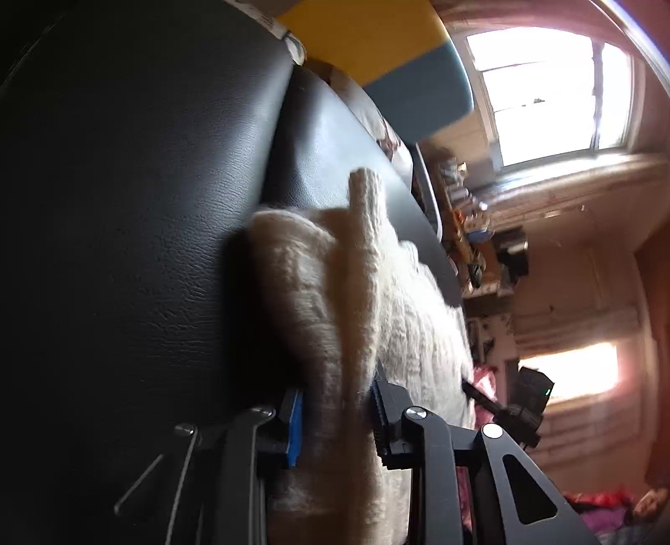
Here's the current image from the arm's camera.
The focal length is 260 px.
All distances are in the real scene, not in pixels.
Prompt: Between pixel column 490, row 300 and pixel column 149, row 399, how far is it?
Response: 3171 millimetres

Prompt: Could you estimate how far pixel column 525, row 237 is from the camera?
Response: 2031 millimetres

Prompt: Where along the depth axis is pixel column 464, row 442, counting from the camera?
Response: 64 millimetres

